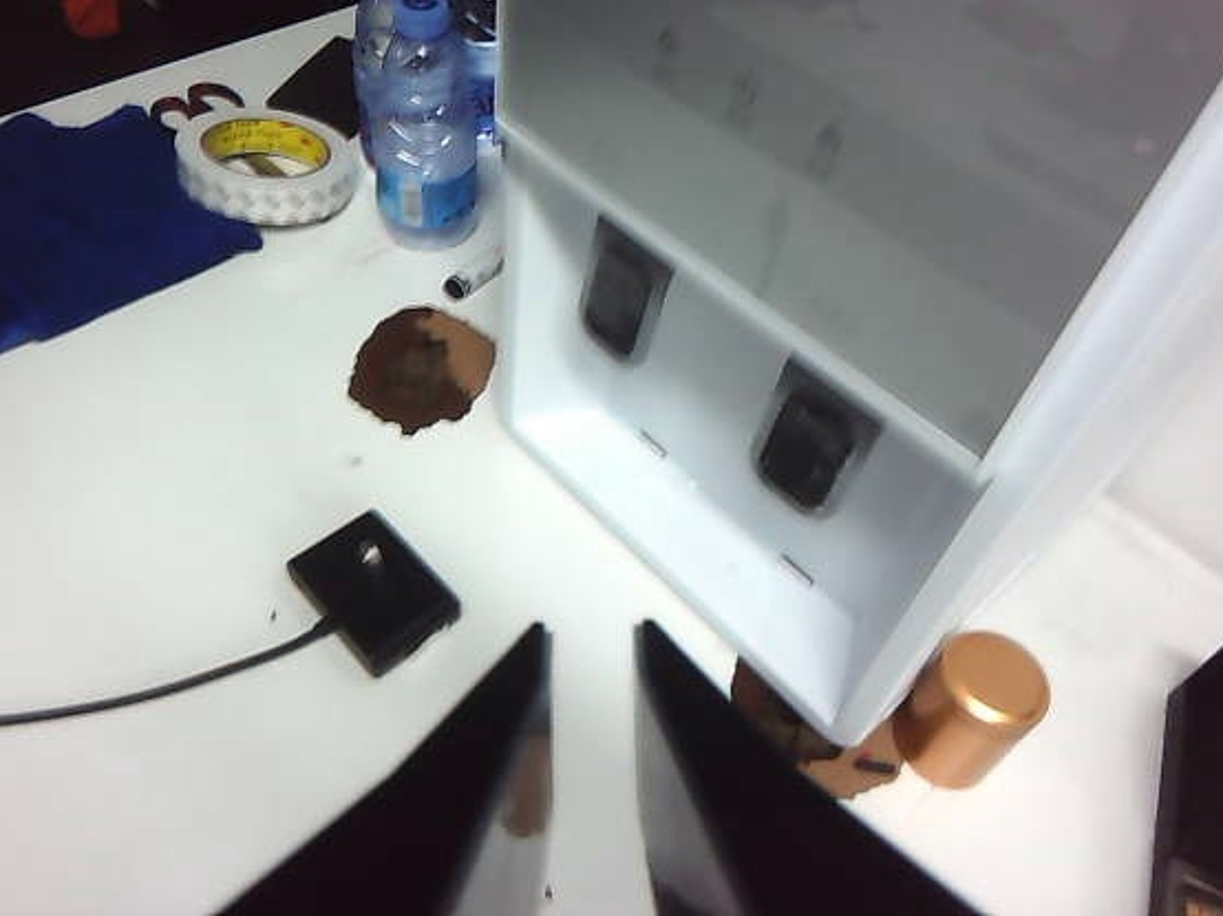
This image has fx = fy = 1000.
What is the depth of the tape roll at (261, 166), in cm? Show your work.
Real span ~ 11.4 cm
Edge pixels: (177, 166), (356, 166)
Apparent span = 356 - 177 = 179 px
Depth = focal length * real span / apparent span = 1000 * 11.4 / 179 = 63.7 cm
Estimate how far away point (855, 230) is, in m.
0.288
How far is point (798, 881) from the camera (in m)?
0.063
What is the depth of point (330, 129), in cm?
71.7
